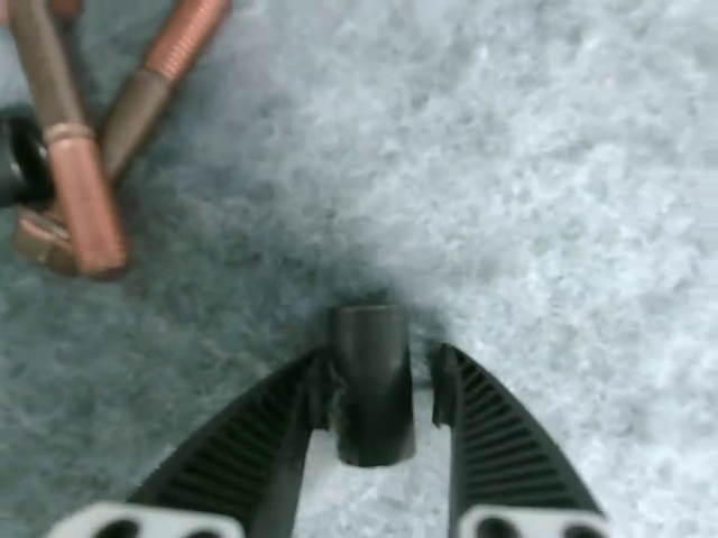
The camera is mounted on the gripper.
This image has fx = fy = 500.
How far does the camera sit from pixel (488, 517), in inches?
2.8 in.

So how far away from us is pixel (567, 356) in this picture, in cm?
12.2 cm.

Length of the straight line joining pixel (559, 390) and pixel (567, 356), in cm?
0.8 cm.

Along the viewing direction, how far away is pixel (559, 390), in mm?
122 mm.

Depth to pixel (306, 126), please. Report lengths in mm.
117 mm.

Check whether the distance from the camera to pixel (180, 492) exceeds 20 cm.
Nope.

